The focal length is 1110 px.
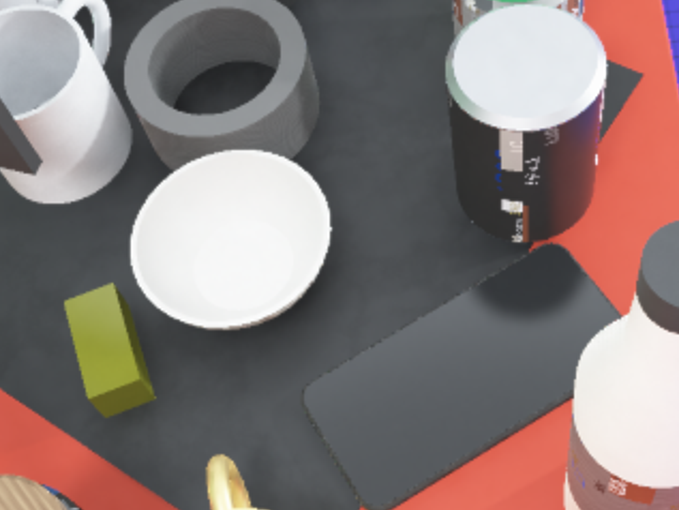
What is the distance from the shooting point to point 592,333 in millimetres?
552

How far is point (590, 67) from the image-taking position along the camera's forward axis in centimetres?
50.6

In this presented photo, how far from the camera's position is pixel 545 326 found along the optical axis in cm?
55.7

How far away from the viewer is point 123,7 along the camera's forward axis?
2.353 ft

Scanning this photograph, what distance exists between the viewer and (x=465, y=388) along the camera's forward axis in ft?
1.796
